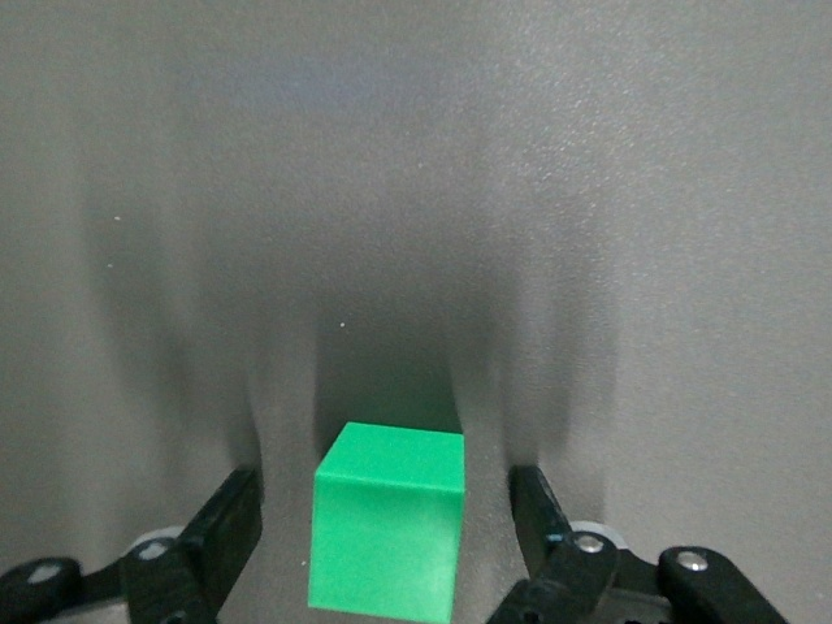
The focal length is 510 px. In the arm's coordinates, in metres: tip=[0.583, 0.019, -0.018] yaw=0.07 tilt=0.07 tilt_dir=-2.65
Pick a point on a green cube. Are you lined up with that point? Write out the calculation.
Green cube: pixel (391, 532)
Spot straight below the gripper: (388, 508)
Offset right in the image ≈ 0.007 m
Offset up in the image ≈ 0.018 m (as if seen from straight overhead; perspective puts the point's pixel below the landing spot)
Image right, in the arm's axes = (cos(yaw), sin(yaw)) = (cos(0.07), sin(0.07)) = (0.998, 0.070)
Image up, in the arm's axes = (-sin(yaw), cos(yaw)) = (-0.070, 0.998)
Move = offset right * image right + offset up * image up = 0.007 * (0.998, 0.070) + 0.018 * (-0.070, 0.998) = (0.006, 0.018) m
New position = tip + move = (0.583, 0.019) + (0.006, 0.018) = (0.589, 0.037) m
Distance to move = sqrt(0.006^2 + 0.018^2) = 0.019 m
Lined up (within 0.02 m)? 0.019 < 0.02, so yes
